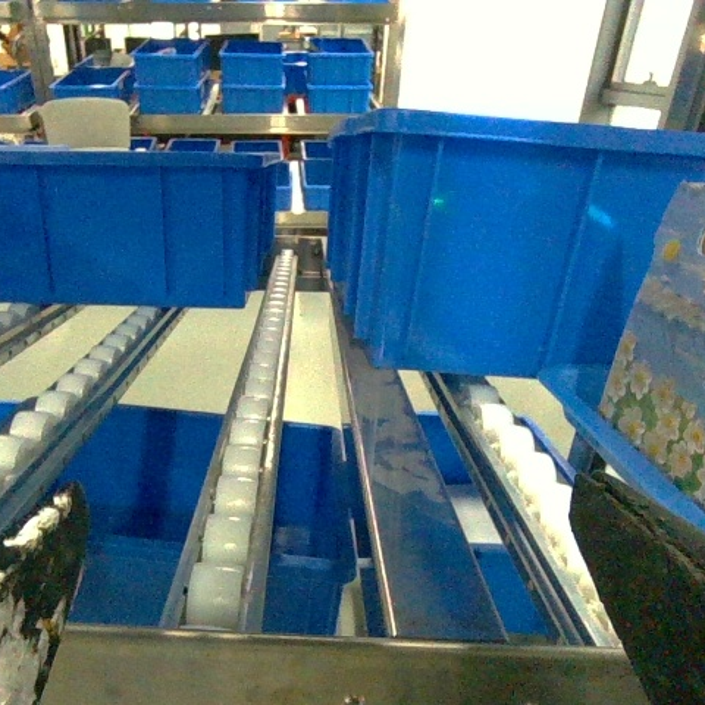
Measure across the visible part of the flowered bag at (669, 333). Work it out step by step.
True size ≈ 14.8 cm
Edge pixels: (669, 201), (669, 479)
Apparent size = 479 − 201 = 278 px
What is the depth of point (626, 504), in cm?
9.0
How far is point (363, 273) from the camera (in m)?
0.419
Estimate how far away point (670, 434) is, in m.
0.289
